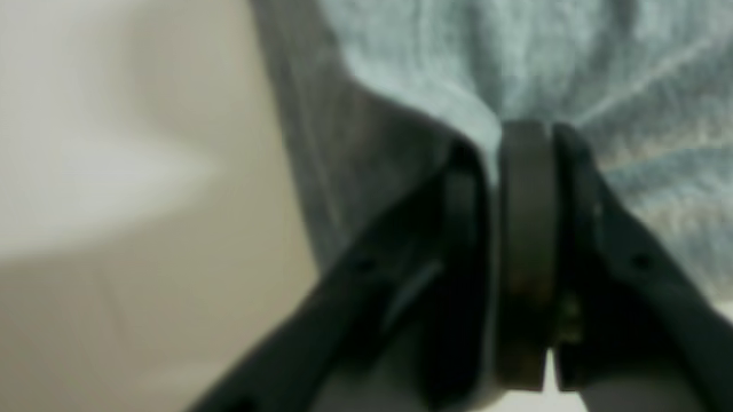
<question>Less than 90 mm between the lens and the surface at x=706, y=405?</question>
<answer>Yes.</answer>
<question>depth of the surface at x=214, y=72 relative to the surface at x=702, y=131, how much more
Tell me briefly.</question>
<answer>By about 36 mm.</answer>
<question>If I drew a straight line from the surface at x=214, y=72 to the surface at x=669, y=410, how long would it be? Answer in a sentence.</question>
<answer>I'd say 113 mm.</answer>
<question>Can you tell me whether the surface at x=410, y=77 or the surface at x=39, y=123 is closer to the camera? Answer in a sentence.</question>
<answer>The surface at x=410, y=77 sits closer.</answer>
<question>Does the surface at x=669, y=410 appear closer to the camera than the surface at x=183, y=65 in this picture?</question>
<answer>Yes.</answer>
<question>Please determine how far apart the surface at x=183, y=65 and the surface at x=39, y=123 are. Answer in a sentence.</question>
<answer>It's about 37 mm.</answer>
